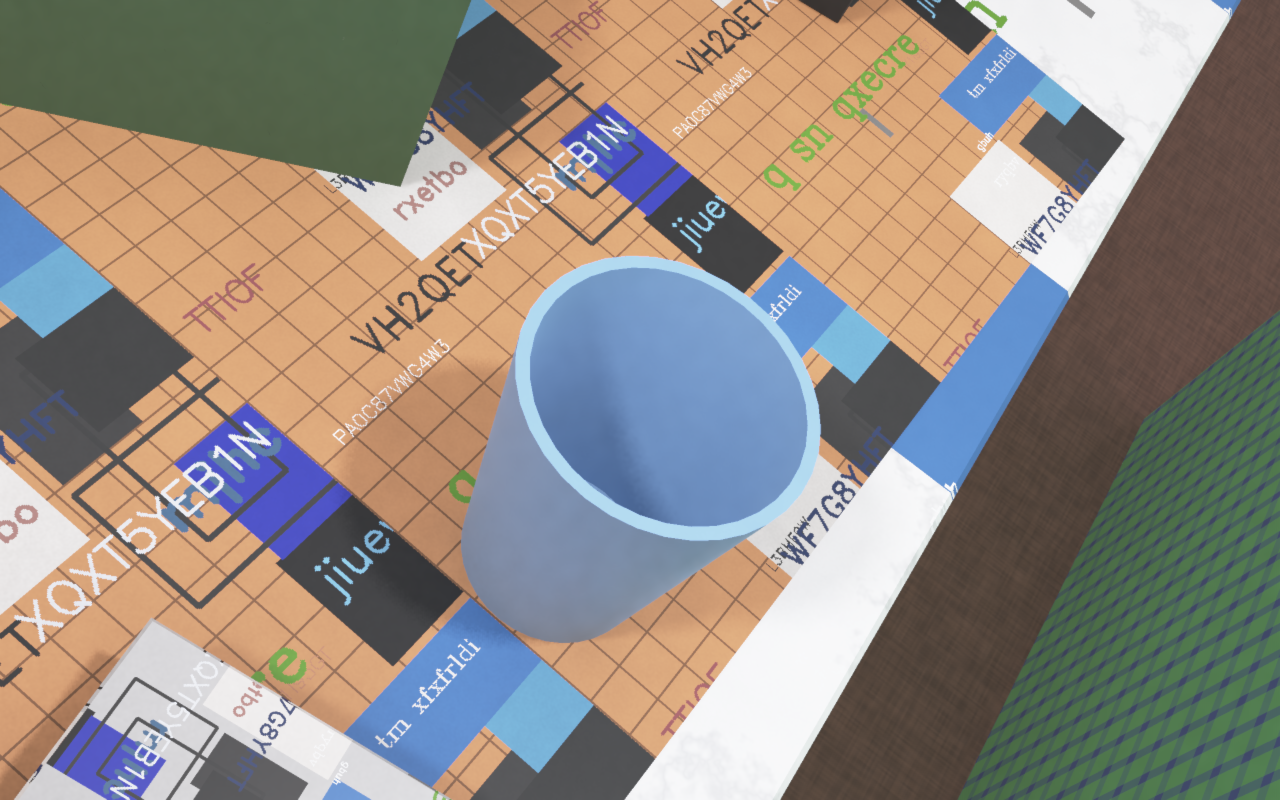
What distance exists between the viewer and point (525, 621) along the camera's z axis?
0.37 m

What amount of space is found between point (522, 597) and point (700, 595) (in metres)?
0.06

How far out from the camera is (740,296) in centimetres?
34.4

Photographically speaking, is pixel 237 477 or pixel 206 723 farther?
pixel 237 477

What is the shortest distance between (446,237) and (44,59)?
0.355ft

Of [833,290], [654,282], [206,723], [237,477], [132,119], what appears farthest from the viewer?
[833,290]

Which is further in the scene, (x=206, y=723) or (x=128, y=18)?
(x=128, y=18)

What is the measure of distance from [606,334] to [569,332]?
11 millimetres

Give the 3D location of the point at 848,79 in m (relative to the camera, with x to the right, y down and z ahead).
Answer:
(0.067, -0.104, 0.514)

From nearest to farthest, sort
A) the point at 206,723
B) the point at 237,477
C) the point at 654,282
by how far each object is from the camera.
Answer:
the point at 206,723 → the point at 654,282 → the point at 237,477

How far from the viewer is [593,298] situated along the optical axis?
34.1cm

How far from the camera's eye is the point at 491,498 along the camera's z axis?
1.127ft

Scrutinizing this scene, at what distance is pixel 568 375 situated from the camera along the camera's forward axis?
0.36 m

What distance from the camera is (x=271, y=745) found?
1.025 ft

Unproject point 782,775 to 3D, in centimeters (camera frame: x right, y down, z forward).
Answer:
(3.4, 9.0, 38.1)

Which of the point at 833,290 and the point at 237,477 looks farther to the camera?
the point at 833,290

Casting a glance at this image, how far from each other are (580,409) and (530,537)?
0.169 feet

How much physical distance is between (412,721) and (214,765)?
57mm

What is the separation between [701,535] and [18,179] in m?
0.20

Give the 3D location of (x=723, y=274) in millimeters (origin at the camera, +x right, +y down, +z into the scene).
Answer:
(24, -36, 453)

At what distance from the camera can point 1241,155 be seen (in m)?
2.08

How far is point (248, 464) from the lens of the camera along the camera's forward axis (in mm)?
372

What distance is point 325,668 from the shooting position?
353 millimetres
